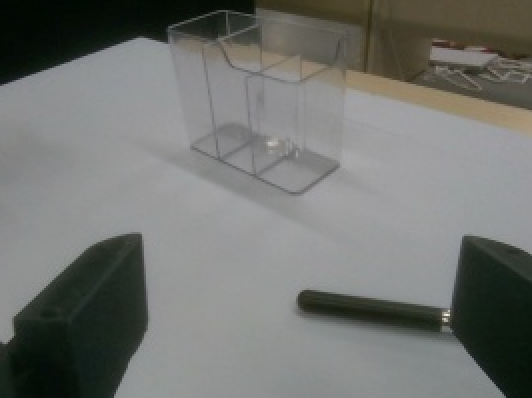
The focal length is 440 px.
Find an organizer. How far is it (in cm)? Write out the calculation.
Position in the image: (255, 129)
Edges: (249, 172), (259, 18)
Size in pixels = √((259 - 249)² + (172 - 18)²) = 154 px
Real size ≈ 12.0 cm
Depth = focal length · real size / size in pixels = 440 · 12.0 / 154 = 34.3 cm
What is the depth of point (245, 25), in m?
0.348
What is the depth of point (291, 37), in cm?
32.4
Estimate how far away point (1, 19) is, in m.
0.843
